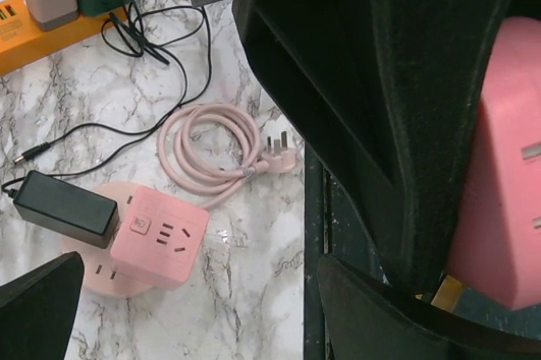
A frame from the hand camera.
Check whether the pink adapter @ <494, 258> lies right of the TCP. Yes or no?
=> Yes.
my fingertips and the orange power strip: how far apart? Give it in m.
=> 0.349
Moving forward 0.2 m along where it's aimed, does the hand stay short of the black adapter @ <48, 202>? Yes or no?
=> No.
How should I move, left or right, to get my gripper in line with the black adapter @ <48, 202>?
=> left
